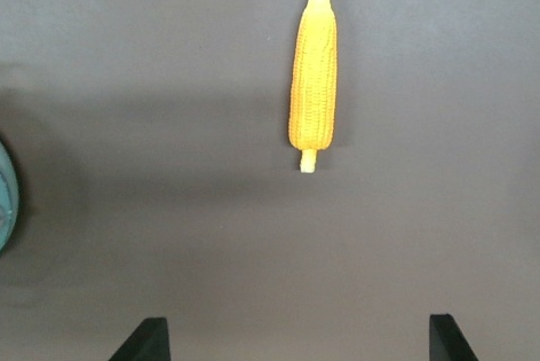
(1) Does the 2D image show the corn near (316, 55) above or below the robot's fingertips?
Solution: Above.
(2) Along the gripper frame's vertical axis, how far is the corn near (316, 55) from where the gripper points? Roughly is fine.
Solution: Up 13 cm.
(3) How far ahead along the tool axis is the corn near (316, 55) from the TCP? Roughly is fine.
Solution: 33 cm.
